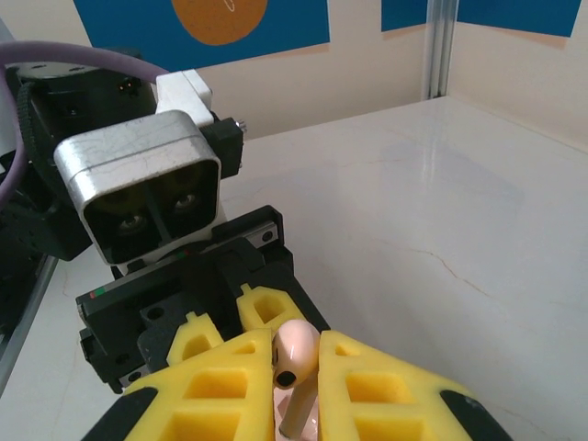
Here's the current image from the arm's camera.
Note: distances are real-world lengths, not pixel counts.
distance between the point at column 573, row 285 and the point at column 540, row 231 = 77 millimetres
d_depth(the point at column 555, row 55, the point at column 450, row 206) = 88 millimetres
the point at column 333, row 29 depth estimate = 679 millimetres
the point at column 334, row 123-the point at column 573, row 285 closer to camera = the point at column 573, row 285
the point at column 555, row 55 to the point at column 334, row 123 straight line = 349 millimetres
